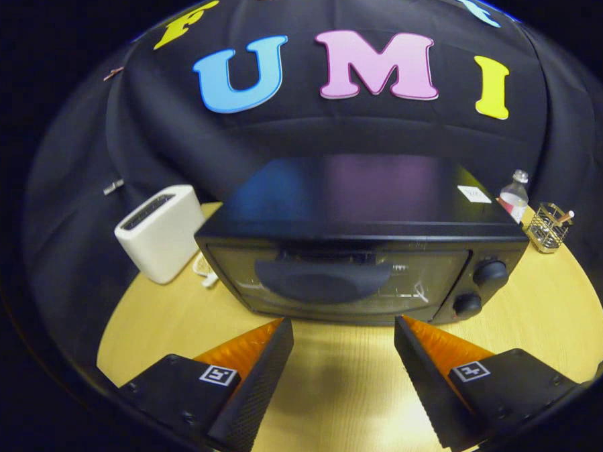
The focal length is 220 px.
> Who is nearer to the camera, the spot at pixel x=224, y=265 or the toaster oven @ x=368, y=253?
the toaster oven @ x=368, y=253
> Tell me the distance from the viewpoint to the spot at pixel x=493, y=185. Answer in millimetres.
585 millimetres
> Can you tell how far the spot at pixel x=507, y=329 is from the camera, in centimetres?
17.7 centimetres
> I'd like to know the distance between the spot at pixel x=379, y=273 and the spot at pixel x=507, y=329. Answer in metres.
0.267 metres
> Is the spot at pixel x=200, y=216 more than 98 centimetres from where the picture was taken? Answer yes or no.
no
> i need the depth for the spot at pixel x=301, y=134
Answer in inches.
24.3 inches
